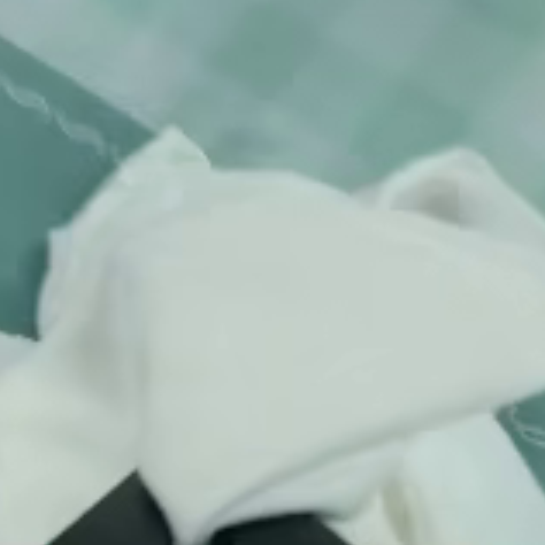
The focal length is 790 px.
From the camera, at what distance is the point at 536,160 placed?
34.0 centimetres

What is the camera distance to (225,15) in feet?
1.210

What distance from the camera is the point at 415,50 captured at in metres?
0.355

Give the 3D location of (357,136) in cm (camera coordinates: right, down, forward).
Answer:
(3.6, -5.9, 35.2)

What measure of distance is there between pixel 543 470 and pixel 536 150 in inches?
5.09

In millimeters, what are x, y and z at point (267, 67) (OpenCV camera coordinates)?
(-3, -92, 363)

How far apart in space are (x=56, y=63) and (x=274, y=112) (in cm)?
10.6

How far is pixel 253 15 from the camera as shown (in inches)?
14.51

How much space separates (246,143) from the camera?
35.7cm

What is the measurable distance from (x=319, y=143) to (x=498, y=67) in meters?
0.079

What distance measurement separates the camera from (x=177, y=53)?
367 millimetres

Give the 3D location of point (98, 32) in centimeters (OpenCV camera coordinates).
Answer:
(-8.3, -11.4, 37.4)

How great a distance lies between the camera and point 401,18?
14.10 inches

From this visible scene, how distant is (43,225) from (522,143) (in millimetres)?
206

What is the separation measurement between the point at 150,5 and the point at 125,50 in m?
0.024

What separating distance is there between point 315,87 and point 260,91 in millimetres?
25

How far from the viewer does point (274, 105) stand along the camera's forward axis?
1.178 feet

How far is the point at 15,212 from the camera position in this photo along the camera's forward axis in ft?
1.136
